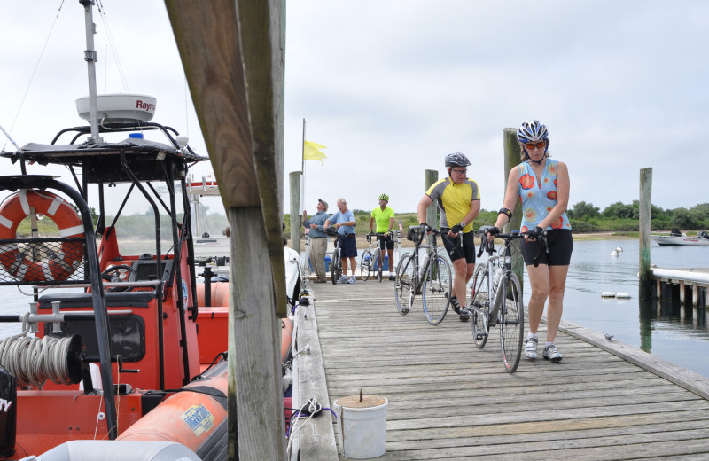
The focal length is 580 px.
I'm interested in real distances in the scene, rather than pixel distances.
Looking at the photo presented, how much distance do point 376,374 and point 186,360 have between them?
139cm

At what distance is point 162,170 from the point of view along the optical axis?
13.9 feet

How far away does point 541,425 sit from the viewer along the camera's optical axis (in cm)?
325

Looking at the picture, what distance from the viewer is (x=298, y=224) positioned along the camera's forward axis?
44.9 feet

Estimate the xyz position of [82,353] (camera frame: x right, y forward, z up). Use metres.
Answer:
(-1.51, 3.24, -0.68)

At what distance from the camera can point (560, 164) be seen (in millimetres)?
4492

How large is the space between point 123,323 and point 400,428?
1.94 metres

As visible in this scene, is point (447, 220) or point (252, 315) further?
point (447, 220)

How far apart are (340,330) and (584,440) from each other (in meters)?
3.60

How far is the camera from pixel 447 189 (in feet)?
20.4

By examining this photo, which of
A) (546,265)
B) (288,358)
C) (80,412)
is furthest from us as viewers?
(288,358)

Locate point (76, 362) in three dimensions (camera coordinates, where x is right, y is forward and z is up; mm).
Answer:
(-1518, 3189, -719)

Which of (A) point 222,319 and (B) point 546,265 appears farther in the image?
(A) point 222,319

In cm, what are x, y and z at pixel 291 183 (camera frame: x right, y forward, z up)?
(-148, 1362, 109)

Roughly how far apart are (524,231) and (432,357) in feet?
4.31

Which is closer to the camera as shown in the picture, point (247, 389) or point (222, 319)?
point (247, 389)

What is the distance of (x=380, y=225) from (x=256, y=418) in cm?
1039

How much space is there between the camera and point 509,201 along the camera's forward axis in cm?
467

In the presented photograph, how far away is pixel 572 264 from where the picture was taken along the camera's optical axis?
34.4 meters

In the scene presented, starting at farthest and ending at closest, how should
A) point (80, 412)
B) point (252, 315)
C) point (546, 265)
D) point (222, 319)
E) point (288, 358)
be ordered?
1. point (288, 358)
2. point (222, 319)
3. point (546, 265)
4. point (80, 412)
5. point (252, 315)

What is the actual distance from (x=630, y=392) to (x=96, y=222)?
4194mm

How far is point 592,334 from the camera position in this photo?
542cm

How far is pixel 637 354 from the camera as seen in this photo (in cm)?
462
